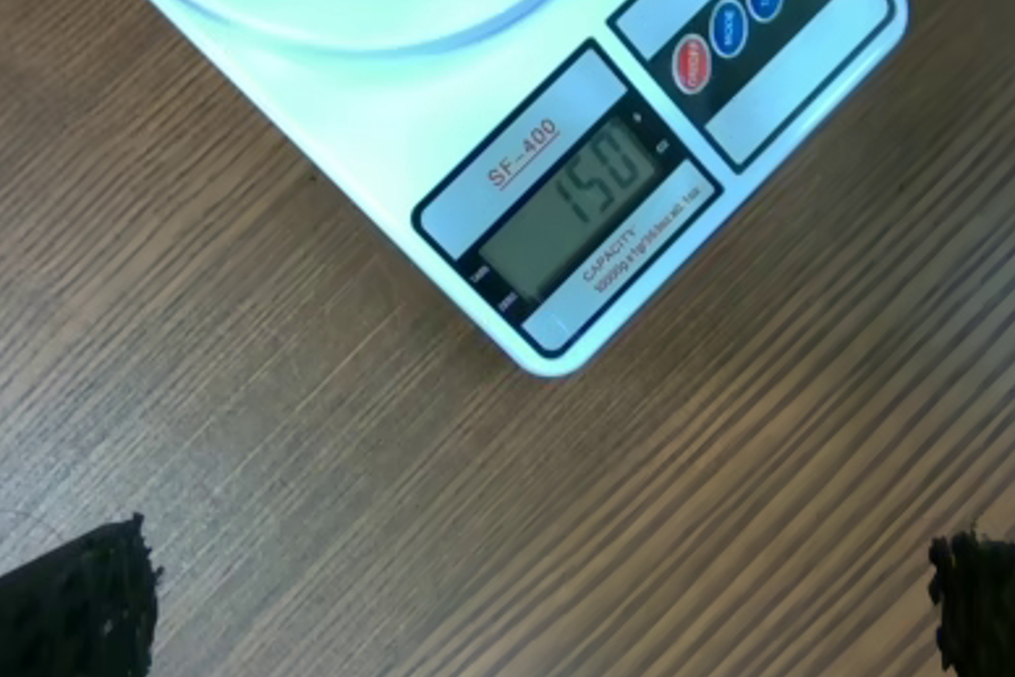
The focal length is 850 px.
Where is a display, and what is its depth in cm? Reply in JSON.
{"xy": [597, 186], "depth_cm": 22.7}
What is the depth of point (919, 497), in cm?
26.5
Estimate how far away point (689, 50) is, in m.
0.228
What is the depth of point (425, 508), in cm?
24.3
